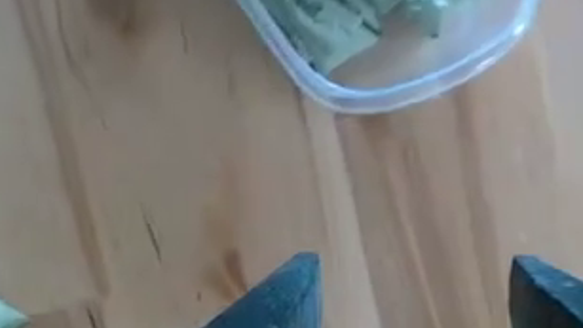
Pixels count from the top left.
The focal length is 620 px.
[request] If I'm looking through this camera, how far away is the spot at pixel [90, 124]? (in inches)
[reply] 8.4 in
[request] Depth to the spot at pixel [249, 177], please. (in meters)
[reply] 0.222 m
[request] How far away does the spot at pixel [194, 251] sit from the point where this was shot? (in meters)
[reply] 0.218 m
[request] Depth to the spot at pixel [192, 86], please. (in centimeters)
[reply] 22.0 cm
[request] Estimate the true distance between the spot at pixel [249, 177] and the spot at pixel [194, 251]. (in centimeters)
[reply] 3.2 cm
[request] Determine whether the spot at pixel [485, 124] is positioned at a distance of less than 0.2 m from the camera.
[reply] no
